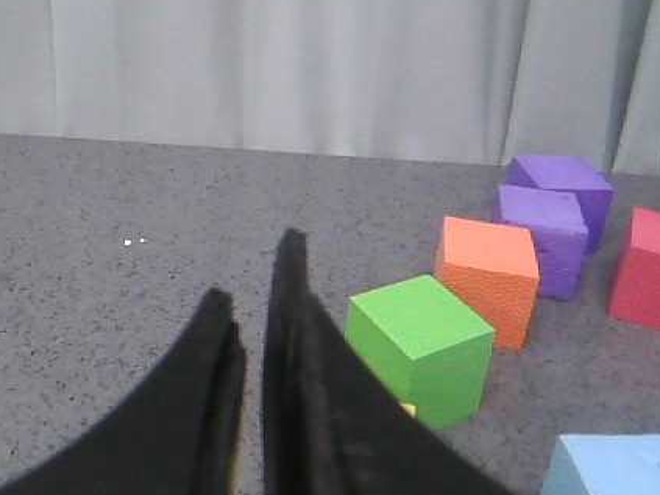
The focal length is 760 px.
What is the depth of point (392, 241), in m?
0.631
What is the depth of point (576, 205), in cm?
57.3
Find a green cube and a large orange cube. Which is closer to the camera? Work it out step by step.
Green cube: pixel (418, 338), depth ~ 42.7 cm
Large orange cube: pixel (484, 261), depth ~ 50.1 cm
Comparison: 42.7 < 50.1
Answer: green cube
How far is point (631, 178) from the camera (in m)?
0.756
